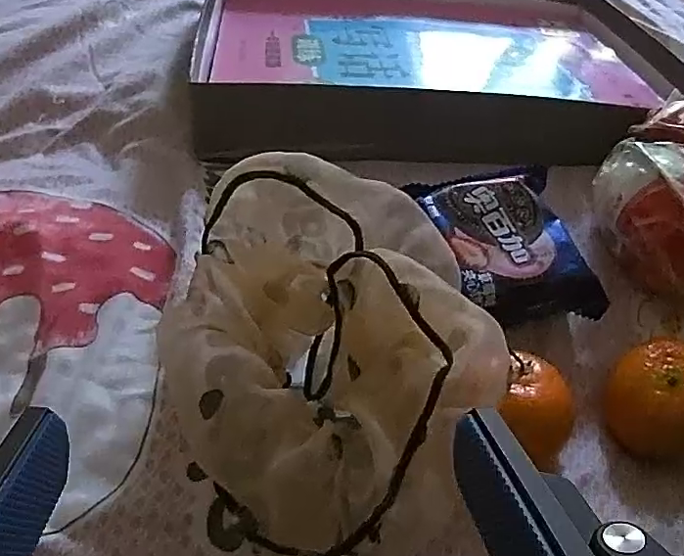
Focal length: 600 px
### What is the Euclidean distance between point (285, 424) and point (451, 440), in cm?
approx. 4.0cm

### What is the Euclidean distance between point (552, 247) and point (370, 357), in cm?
approx. 8.7cm

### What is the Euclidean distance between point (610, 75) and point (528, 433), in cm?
approx. 30.3cm

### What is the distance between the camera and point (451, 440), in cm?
approx. 13.5cm

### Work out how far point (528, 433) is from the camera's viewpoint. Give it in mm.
approx. 161mm

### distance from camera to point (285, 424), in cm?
approx. 14.4cm

